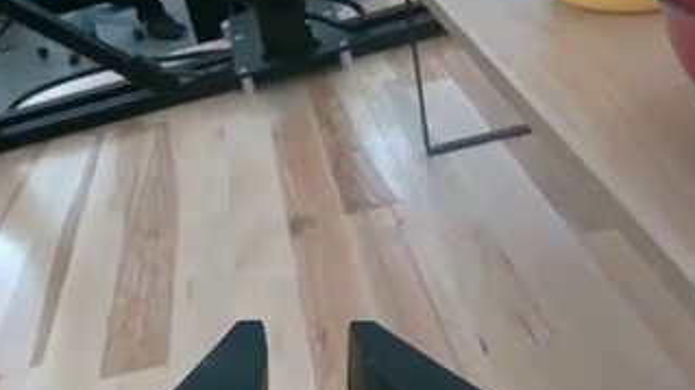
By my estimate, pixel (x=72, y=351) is 44.8 cm from the camera.
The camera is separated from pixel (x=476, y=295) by 43.7 cm.
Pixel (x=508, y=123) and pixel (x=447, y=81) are 10.4 cm apart.
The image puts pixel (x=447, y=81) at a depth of 68.5 cm.
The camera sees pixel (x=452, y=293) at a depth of 44.2 cm.
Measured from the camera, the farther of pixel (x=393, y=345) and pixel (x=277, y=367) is pixel (x=277, y=367).
